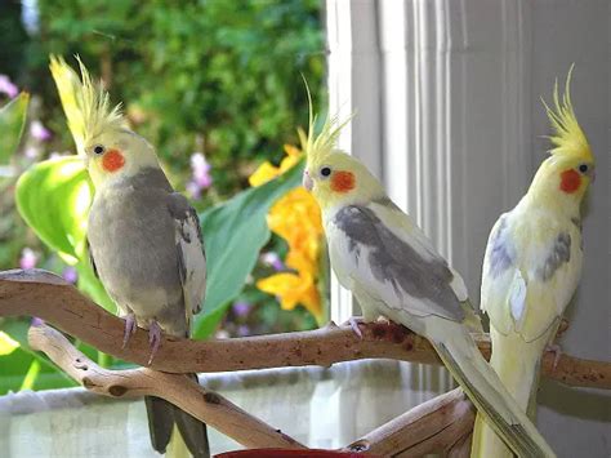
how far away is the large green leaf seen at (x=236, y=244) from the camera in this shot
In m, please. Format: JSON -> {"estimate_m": 1.39}
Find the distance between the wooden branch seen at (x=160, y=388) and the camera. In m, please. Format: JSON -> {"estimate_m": 1.14}
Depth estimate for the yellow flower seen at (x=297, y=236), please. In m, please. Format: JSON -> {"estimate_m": 1.40}
